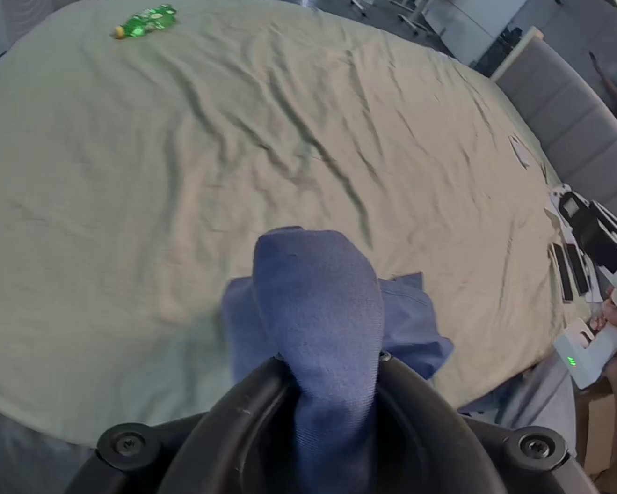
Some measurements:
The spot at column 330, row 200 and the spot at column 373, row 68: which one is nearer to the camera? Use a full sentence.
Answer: Comparing the spot at column 330, row 200 and the spot at column 373, row 68, the smaller distance from the camera belongs to the spot at column 330, row 200.
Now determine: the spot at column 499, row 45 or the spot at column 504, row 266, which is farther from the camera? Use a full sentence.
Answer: Between the spot at column 499, row 45 and the spot at column 504, row 266, the more distant from the lens is the spot at column 499, row 45.
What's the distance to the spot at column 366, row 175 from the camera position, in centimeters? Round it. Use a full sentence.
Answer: The spot at column 366, row 175 has a depth from the camera of 39cm.
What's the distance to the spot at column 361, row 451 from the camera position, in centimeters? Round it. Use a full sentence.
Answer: The distance between the lens and the spot at column 361, row 451 is 7cm.
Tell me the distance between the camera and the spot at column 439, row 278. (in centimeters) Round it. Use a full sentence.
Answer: Along the camera's viewing axis, the spot at column 439, row 278 is 36cm out.
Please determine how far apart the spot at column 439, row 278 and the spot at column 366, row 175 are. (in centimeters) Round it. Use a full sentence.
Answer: Going straight from the spot at column 439, row 278 to the spot at column 366, row 175 covers 19cm.
